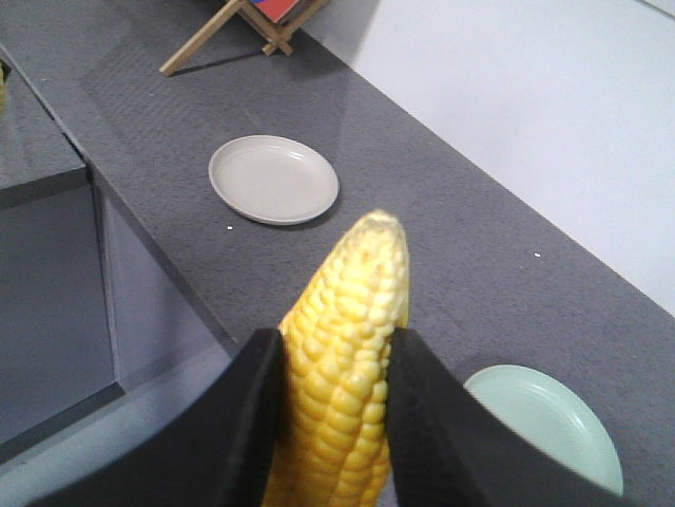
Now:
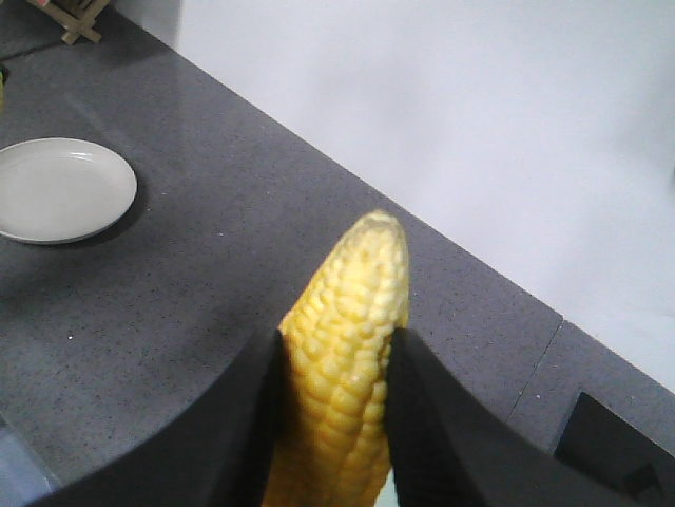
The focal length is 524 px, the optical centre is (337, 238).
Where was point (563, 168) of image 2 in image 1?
out of view
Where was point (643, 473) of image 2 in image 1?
out of view
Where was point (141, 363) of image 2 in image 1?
hidden
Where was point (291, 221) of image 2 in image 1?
[463, 231]
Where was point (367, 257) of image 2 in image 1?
moved
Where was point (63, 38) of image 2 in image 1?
[263, 49]
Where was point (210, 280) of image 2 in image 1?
hidden
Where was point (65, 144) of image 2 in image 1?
[277, 141]
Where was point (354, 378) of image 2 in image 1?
moved
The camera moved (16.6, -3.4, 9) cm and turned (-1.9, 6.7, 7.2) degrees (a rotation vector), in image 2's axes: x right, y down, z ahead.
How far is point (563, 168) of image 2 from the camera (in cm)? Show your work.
In image 1: out of view, so can't triangulate
Depth by eye ~ 67.0 cm
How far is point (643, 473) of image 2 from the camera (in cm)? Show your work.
In image 1: out of view, so can't triangulate
Depth by eye ~ 56.8 cm
